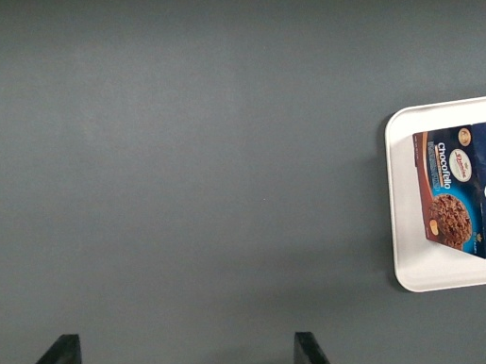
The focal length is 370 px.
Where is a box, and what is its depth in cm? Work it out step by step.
Pixel: (460, 161)
Edges: (461, 125), (461, 250)
Apparent size = 250 − 125 = 125 px
Actual size ≈ 13.1 cm
Depth = focal length × actual size ÷ apparent size = 370 × 13.1 ÷ 125 = 38.8 cm
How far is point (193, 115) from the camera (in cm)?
46.6
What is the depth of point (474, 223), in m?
0.355
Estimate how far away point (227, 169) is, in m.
0.475
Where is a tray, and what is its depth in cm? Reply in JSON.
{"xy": [427, 265], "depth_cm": 48.9}
